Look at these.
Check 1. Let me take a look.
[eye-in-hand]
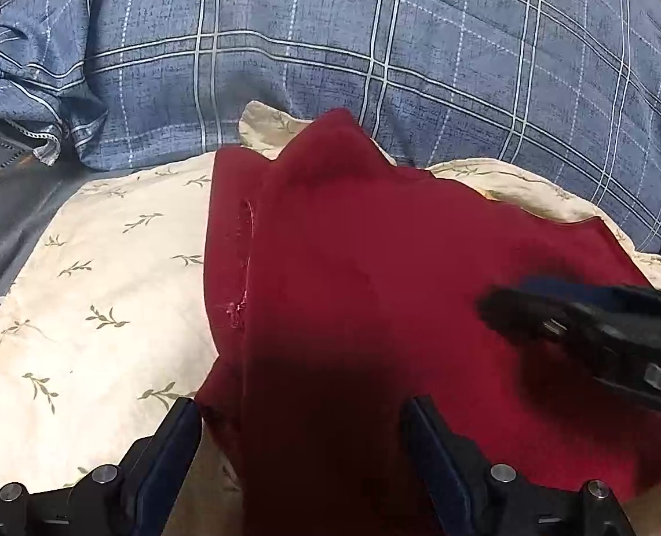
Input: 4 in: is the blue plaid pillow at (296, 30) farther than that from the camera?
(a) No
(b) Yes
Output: b
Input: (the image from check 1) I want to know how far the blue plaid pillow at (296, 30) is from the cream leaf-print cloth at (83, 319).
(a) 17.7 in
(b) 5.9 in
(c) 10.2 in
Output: c
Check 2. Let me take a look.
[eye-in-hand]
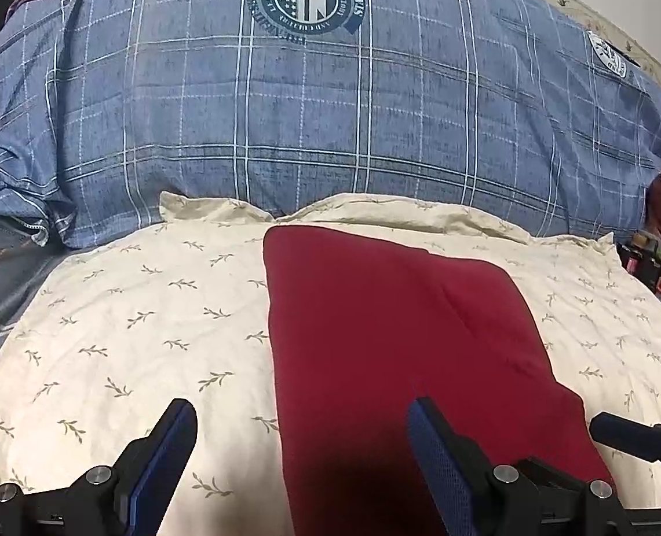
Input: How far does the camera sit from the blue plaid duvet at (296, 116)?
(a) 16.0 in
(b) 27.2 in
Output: a
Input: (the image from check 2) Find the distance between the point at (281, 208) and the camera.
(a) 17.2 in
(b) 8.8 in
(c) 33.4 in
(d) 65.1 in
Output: a
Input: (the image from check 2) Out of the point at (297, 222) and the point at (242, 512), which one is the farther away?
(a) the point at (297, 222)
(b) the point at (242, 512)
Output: a
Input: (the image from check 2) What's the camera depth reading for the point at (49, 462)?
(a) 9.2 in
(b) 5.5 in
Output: b
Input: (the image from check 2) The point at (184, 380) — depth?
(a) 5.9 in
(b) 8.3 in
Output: b
